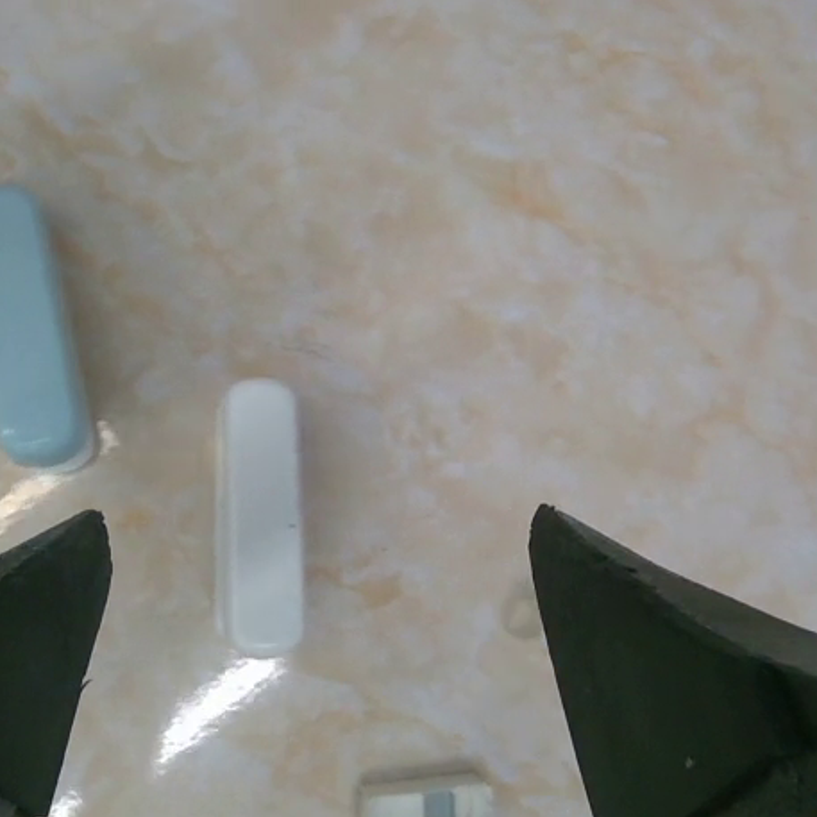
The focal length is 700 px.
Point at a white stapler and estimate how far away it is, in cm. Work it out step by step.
Position in the image: (260, 517)
Edge pixels: (259, 379), (259, 656)
Span in pixels = 656 - 379 = 277 px
Actual span ≈ 10.2 cm
Distance = focal length · actual span / span in pixels = 700 · 10.2 / 277 = 25.8 cm
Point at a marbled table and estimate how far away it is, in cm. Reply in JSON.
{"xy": [626, 210], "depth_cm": 36.5}
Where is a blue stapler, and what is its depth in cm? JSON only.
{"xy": [27, 326], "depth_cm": 24.2}
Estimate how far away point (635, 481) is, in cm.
35.4
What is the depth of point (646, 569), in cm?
10.9
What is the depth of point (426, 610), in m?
0.321
